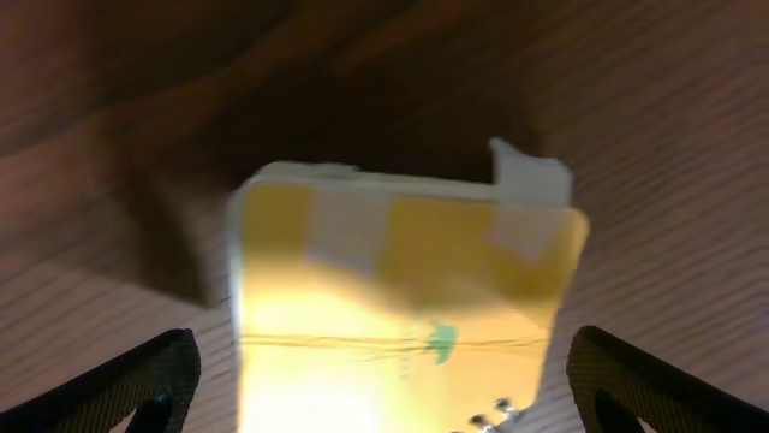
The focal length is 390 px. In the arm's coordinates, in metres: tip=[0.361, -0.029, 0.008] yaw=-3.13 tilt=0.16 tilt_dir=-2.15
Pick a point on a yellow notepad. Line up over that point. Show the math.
Yellow notepad: pixel (391, 340)
Spot straight below the gripper: (379, 349)
Gap right in the image: about 0.003 m
Gap up in the image: about 0.002 m
Image right, in the arm's axes = (cos(yaw), sin(yaw)) = (cos(-3.13), sin(-3.13)) = (-1.000, -0.012)
Image up, in the arm's axes = (-sin(yaw), cos(yaw)) = (0.012, -1.000)
Move = gap right * image right + gap up * image up = 0.003 * (-1.000, -0.012) + 0.002 * (0.012, -1.000) = (-0.003, -0.002) m
Target = tip + move = (0.361, -0.029) + (-0.003, -0.002) = (0.358, -0.031) m
Length of the move = sqrt((-0.003)^2 + (-0.002)^2) = 0.004 m
Lined up before the move (within 0.02 m)? 0.004 < 0.02, so yes
